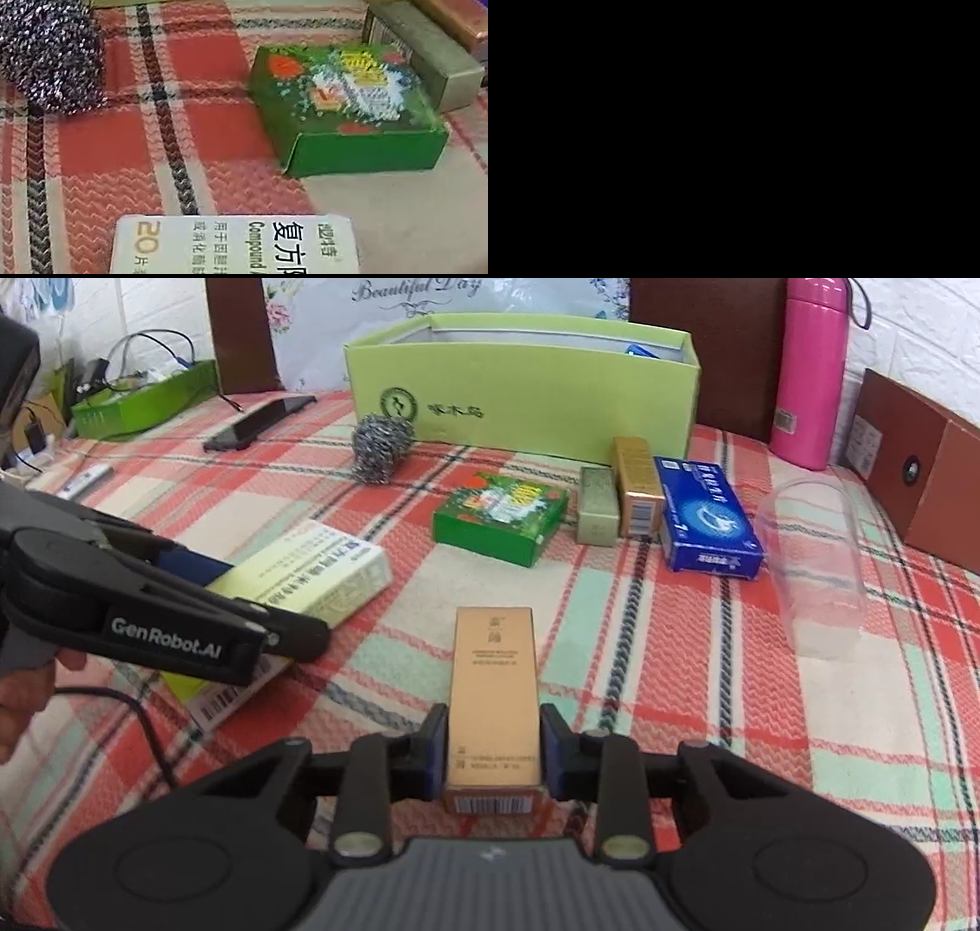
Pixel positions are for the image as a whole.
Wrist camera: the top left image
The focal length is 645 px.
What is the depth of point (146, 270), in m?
0.16
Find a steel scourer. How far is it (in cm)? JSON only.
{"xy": [42, 46], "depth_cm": 22.5}
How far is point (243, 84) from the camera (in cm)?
26.7
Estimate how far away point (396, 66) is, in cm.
25.5
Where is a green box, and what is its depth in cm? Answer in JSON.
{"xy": [350, 111], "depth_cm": 23.1}
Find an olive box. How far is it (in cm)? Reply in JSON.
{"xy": [427, 50], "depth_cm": 26.3}
